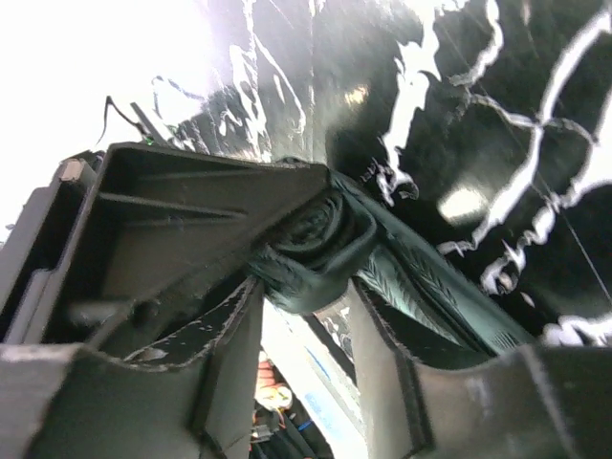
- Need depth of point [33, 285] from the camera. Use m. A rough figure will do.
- Roughly 0.11 meters from the viewpoint.
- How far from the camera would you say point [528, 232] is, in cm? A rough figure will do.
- It's roughly 9 centimeters from the lens.
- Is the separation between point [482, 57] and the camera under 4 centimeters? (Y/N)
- N
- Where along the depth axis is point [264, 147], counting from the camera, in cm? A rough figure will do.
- Point [264, 147] sits about 21 centimeters away.
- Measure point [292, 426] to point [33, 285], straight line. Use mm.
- I get 1050 millimeters.
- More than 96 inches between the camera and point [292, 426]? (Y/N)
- N
